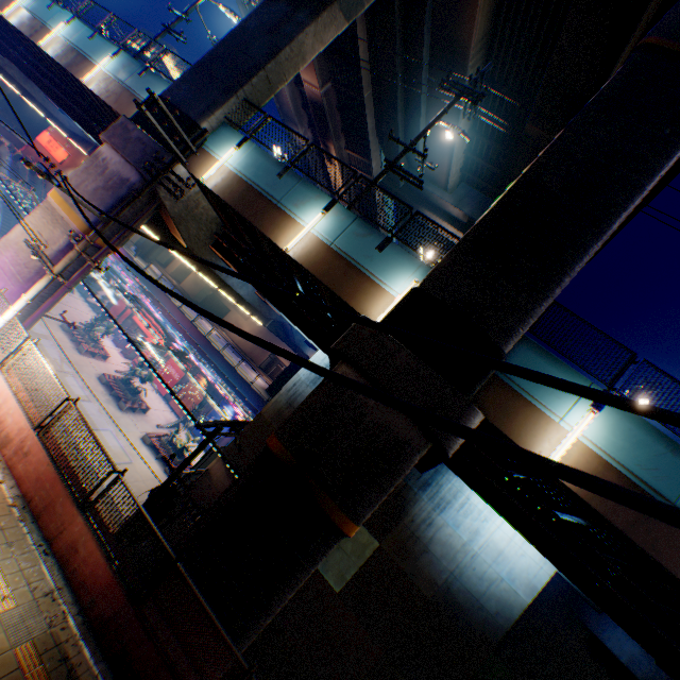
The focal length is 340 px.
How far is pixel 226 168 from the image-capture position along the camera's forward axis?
43.9ft

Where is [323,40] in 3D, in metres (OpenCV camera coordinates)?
(-0.72, -13.13, 14.92)

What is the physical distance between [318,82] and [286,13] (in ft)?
45.3

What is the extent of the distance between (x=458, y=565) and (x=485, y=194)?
25311mm

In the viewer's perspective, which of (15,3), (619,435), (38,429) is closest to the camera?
(619,435)

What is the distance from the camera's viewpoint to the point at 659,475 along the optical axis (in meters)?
8.05

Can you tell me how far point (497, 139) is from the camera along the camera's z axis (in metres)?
22.2

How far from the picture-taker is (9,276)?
12867 mm

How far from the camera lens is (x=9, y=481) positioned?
8352mm

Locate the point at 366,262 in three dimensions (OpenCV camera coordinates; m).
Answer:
(0.85, -2.50, 11.04)

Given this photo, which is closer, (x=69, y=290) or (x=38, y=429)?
(x=38, y=429)

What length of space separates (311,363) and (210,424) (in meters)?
19.5

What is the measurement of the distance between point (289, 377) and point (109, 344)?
19.2 metres

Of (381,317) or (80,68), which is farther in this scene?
(80,68)

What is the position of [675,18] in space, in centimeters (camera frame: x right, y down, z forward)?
(1058, -1015, 1073)

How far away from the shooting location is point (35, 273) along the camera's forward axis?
12711 mm

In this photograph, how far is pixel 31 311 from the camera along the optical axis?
13273 mm

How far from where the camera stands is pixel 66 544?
7.79 metres

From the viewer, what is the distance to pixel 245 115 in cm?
1455

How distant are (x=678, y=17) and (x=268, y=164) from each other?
552 inches

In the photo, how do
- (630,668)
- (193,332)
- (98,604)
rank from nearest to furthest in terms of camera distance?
(98,604) < (630,668) < (193,332)

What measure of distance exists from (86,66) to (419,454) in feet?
77.9

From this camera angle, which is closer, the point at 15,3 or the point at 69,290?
the point at 69,290
